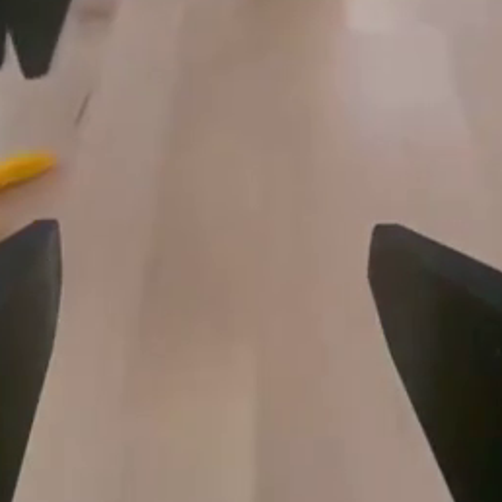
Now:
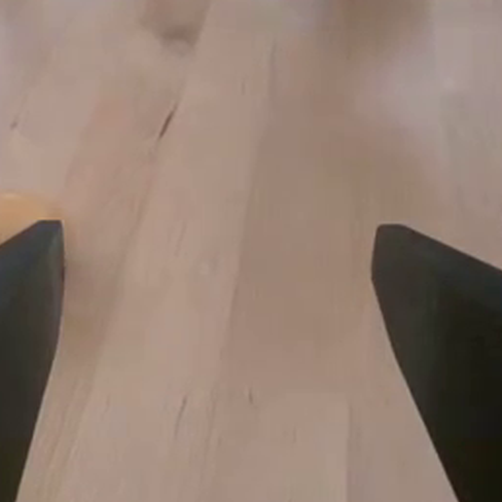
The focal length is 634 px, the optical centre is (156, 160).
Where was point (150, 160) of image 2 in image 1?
[69, 144]
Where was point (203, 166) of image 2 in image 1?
[119, 142]
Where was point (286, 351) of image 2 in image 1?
[198, 308]
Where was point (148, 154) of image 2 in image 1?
[67, 139]
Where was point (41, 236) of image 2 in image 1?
on the gripper
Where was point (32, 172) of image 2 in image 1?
out of view
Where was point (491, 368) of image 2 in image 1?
on the gripper
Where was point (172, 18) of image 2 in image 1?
out of view
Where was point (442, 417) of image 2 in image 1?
on the gripper
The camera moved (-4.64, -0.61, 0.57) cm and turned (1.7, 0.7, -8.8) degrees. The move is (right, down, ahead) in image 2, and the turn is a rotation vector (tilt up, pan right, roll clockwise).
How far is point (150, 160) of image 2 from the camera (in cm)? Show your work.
Match in image 1: (69, 144)
Lens distortion: small
Corrected for the turn = (69, 144) rotated by (-1.7, -0.7, 8.8) degrees = (63, 149)
Shift in x = 63 - 150 = -87 px
Pixels from centre = 63 - 156 = -93 px
Depth = (focal length * move right - pixels from centre * move ahead) / shift = (634 * (-4.64) - (-93) * 0.57) / (-87) = (-2941.76 - (-53.01)) / (-87) = -2888.75 / (-87) = 33.2 cm
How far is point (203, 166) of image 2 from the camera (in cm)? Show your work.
Match in image 1: (119, 142)
Lens distortion: small
Corrected for the turn = (119, 142) rotated by (-1.7, -0.7, 8.8) degrees = (113, 155)
Shift in x = 113 - 203 = -90 px
Pixels from centre = 113 - 156 = -43 px
Depth = (focal length * move right - pixels from centre * move ahead) / shift = (634 * (-4.64) - (-43) * 0.57) / (-90) = (-2941.76 - (-24.51)) / (-90) = -2917.25 / (-90) = 32.4 cm
